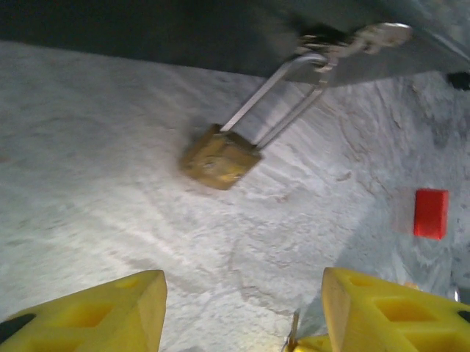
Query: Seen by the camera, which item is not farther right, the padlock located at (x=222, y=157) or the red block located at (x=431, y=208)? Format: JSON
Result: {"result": "the padlock"}
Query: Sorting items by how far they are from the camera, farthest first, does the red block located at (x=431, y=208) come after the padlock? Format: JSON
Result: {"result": "no"}
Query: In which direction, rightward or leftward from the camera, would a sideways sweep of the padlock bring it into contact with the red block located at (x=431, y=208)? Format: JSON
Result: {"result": "rightward"}
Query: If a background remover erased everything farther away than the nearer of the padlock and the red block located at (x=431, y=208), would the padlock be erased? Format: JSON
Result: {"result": "no"}
